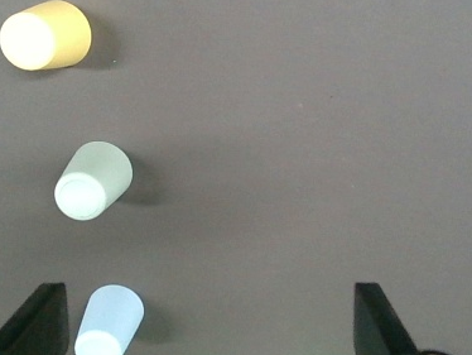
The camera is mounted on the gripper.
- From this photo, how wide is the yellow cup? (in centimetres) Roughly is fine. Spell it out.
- Six centimetres
